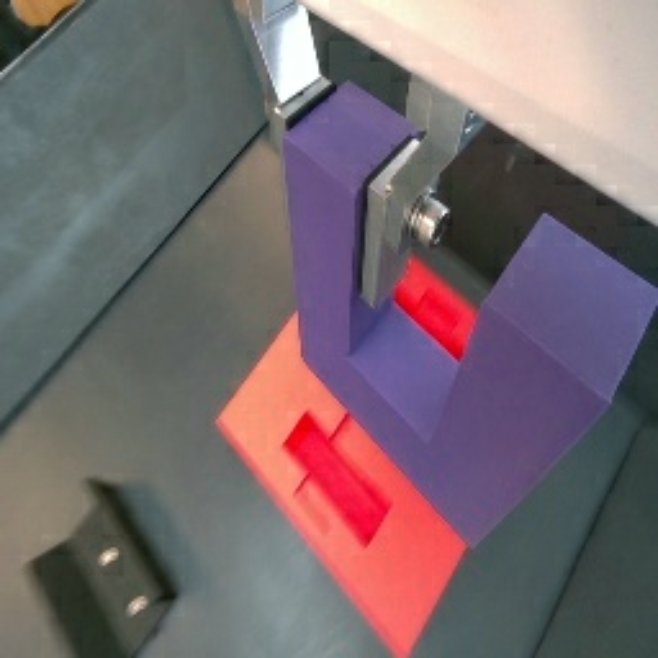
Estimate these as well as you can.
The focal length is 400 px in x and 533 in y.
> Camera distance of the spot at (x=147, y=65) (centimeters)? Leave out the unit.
50.6
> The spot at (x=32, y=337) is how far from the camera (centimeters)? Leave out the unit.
47.6
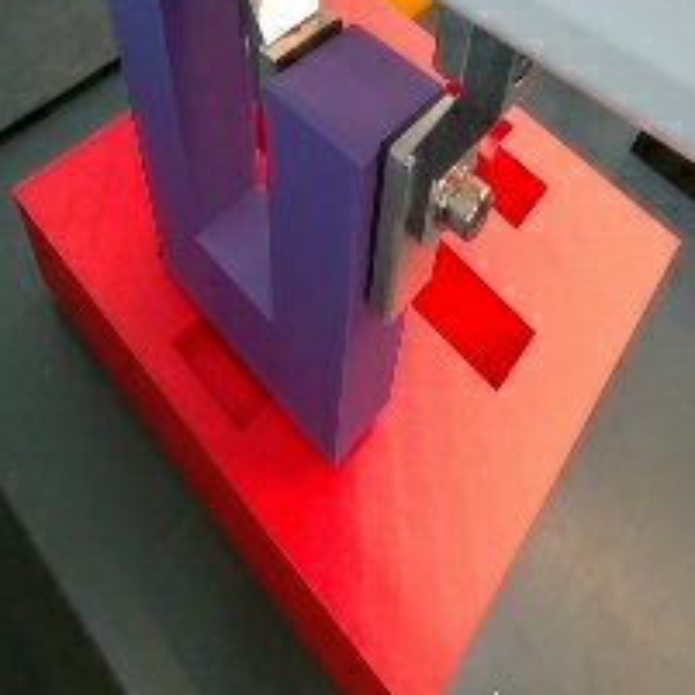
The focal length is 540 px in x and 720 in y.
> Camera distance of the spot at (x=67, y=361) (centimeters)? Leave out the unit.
25.6
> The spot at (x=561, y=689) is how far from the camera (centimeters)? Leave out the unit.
23.3
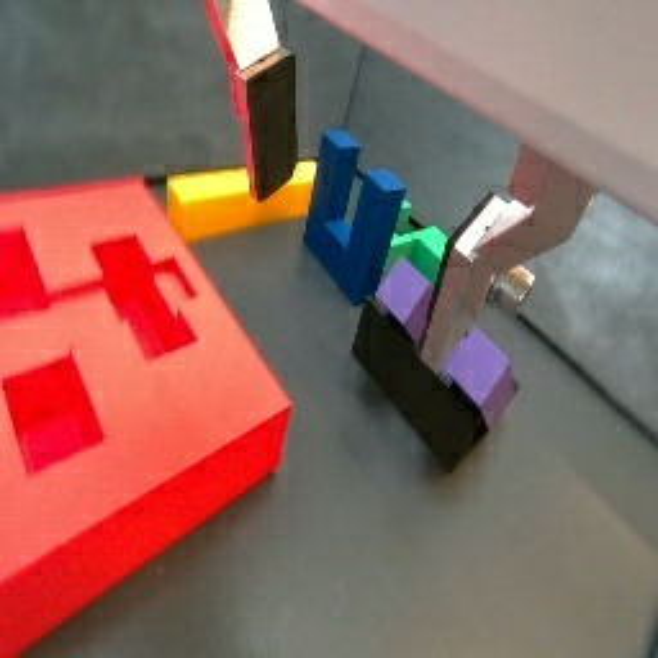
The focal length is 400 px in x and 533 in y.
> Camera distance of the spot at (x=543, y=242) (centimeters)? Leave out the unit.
8.9
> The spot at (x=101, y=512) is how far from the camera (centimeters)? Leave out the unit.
18.2
